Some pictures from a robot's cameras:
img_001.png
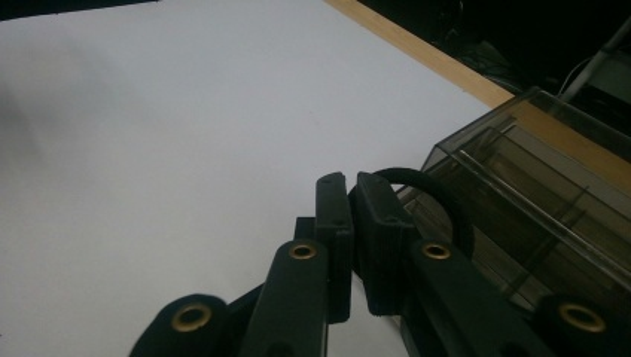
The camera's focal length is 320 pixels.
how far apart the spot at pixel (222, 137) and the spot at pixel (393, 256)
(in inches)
10.7 inches.
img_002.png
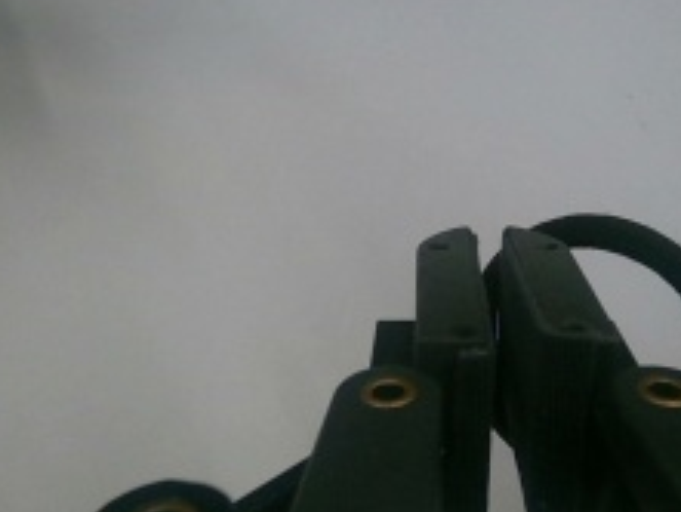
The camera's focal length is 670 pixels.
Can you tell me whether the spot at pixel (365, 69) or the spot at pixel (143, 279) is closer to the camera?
The spot at pixel (143, 279).
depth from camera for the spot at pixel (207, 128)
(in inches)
10.9 inches.
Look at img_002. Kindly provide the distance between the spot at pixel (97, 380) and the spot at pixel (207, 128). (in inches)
4.4 inches.
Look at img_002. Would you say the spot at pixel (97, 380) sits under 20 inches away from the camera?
Yes.
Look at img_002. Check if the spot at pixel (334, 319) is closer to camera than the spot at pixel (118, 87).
Yes.
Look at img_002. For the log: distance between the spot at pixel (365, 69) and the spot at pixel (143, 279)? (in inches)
5.4 inches.
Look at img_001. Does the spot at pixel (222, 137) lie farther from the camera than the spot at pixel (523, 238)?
Yes.
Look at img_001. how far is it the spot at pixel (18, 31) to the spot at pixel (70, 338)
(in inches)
15.8 inches.
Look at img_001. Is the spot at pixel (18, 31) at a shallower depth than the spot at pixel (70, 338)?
No.
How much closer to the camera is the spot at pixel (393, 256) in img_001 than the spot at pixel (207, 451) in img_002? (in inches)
4.9 inches.
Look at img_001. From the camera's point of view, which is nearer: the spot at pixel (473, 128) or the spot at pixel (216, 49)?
The spot at pixel (473, 128).
